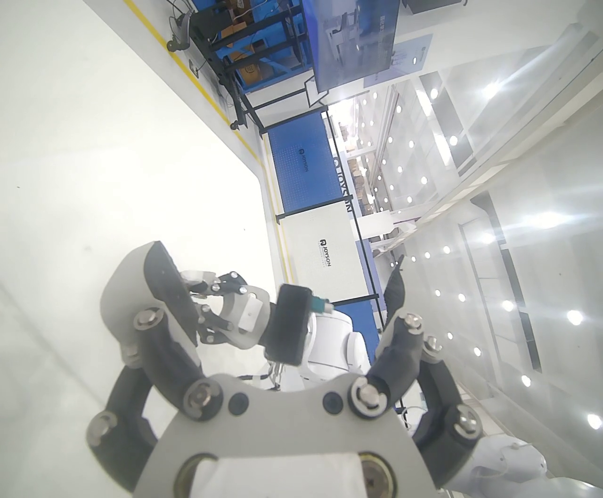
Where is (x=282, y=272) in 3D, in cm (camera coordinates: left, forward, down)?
(13.4, 335.7, 33.7)

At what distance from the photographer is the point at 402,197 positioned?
658.1 cm

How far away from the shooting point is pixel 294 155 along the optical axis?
3630mm

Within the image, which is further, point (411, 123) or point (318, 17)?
point (411, 123)

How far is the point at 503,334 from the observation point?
4.089 metres

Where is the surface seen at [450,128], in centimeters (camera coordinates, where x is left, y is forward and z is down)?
(-322.4, 439.7, -246.6)

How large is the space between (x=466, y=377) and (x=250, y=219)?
23.383 ft

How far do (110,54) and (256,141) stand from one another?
3519 millimetres

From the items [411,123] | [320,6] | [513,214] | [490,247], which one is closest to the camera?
[320,6]

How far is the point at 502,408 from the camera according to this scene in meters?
4.104

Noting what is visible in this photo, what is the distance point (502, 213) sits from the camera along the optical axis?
378.1 centimetres

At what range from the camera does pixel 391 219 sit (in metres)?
6.046

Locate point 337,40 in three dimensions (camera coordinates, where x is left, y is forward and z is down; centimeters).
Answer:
(-41.4, 195.1, -190.2)

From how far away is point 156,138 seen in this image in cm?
35.0

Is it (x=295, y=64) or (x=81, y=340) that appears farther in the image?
(x=295, y=64)

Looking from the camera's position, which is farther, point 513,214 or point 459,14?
point 513,214

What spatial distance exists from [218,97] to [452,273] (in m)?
5.952

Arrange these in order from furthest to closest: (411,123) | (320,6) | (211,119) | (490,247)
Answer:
(411,123) → (490,247) → (211,119) → (320,6)

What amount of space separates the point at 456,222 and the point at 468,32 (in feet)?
11.815

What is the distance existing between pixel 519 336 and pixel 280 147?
534.2cm

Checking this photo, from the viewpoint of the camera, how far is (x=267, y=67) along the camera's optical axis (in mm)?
2658

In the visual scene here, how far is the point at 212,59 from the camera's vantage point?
2.014 metres

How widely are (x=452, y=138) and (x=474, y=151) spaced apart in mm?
606
